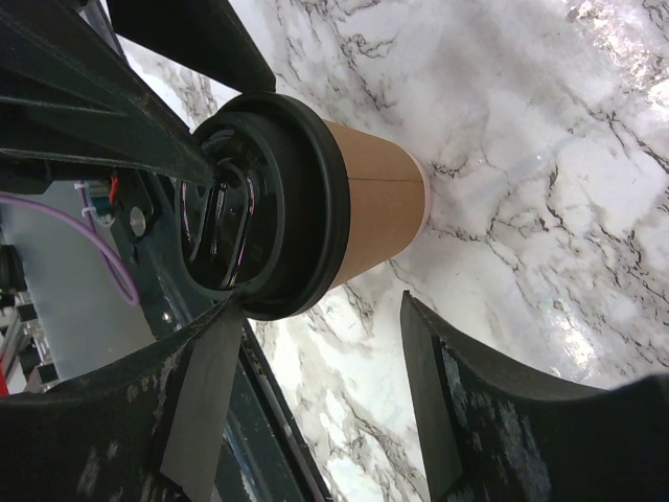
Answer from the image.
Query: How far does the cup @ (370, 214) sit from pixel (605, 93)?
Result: 10.7 cm
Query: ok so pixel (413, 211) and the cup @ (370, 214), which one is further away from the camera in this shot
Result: pixel (413, 211)
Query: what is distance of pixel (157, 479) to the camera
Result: 7.8 cm
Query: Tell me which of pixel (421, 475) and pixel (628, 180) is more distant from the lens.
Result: pixel (421, 475)
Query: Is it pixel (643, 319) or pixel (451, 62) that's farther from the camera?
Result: pixel (451, 62)
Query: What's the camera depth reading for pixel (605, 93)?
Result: 16.3 cm
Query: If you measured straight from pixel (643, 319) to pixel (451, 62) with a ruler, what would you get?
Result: 14.3 cm
